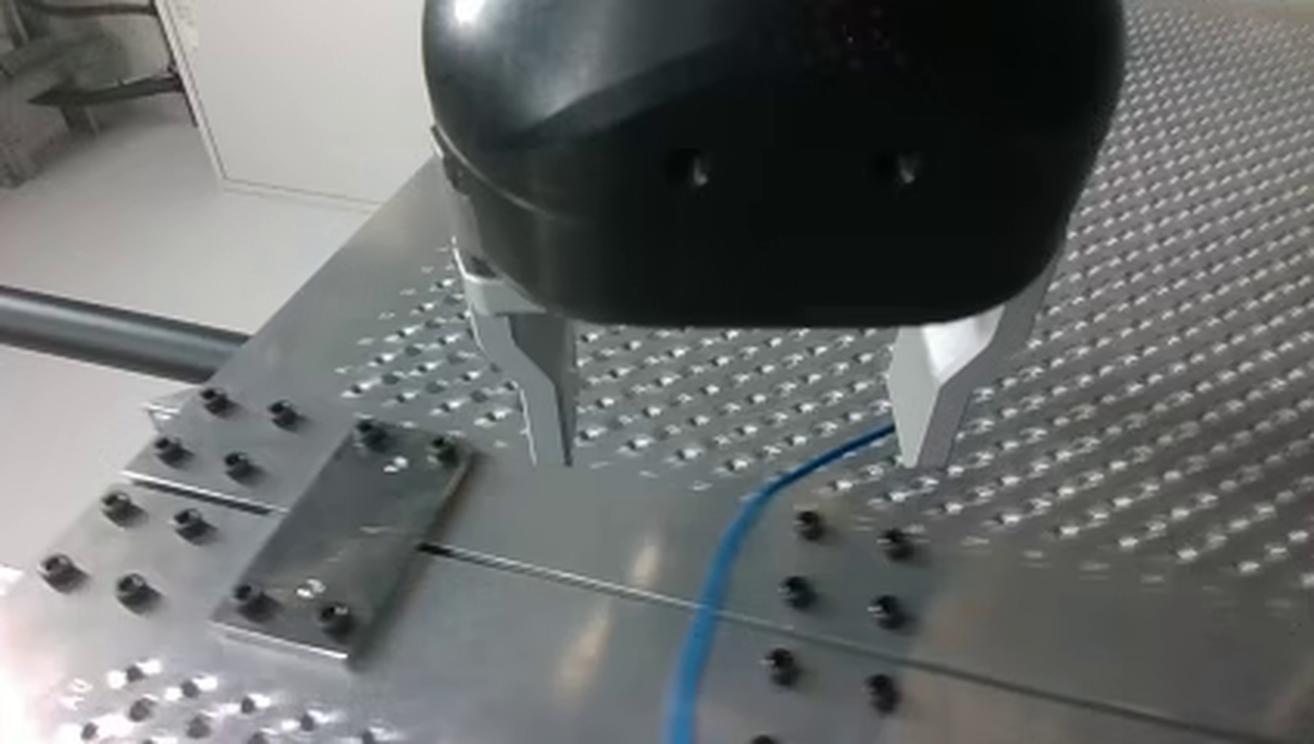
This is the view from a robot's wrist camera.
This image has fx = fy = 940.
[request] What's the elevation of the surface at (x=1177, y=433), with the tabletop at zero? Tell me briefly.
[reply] It's 0 mm up.
